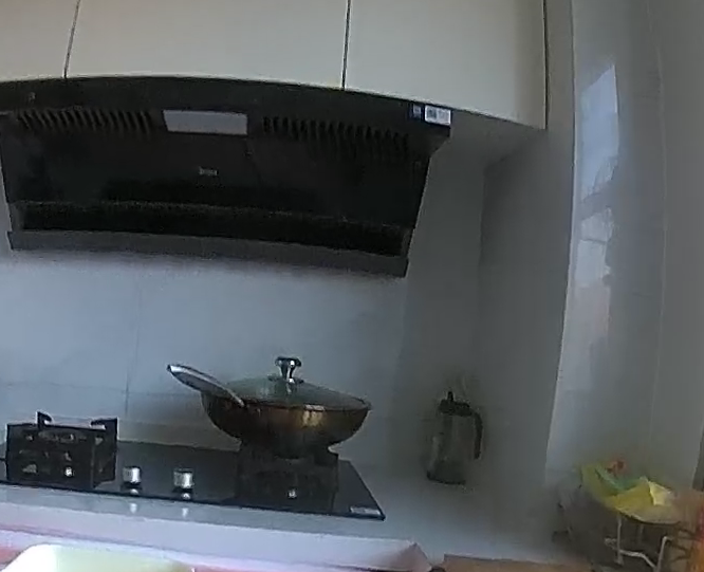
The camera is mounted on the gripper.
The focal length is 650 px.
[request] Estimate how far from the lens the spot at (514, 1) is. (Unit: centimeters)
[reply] I'd estimate 121.8 centimeters.
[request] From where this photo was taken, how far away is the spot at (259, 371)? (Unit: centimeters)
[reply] It's roughly 146.6 centimeters from the lens.
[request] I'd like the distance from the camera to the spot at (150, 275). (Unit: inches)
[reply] It's roughly 57.1 inches from the lens.
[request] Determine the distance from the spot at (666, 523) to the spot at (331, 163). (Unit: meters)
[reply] About 0.913 meters, straight-line.
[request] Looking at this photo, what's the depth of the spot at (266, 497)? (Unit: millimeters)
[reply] I'd say 1047 millimeters.
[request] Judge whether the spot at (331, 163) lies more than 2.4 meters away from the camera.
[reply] no
